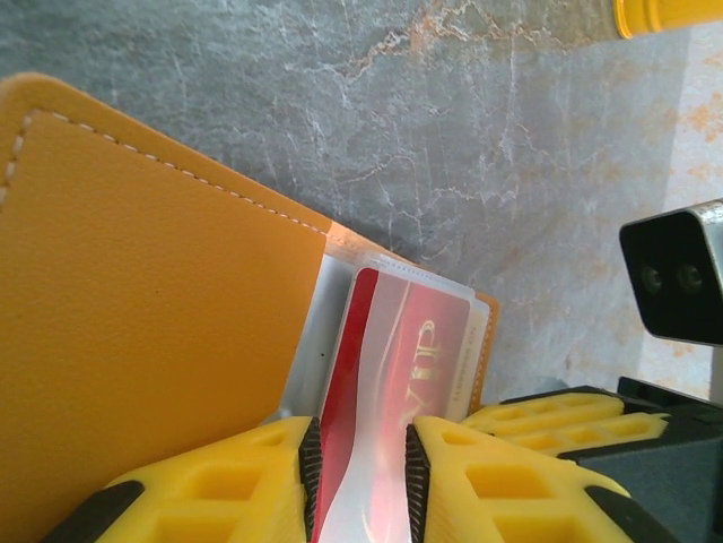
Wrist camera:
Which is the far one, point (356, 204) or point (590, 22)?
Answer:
point (590, 22)
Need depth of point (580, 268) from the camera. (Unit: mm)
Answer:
280 mm
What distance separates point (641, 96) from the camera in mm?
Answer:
355 mm
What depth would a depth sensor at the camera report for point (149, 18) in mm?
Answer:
68 mm
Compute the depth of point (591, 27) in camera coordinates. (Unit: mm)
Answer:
235 mm
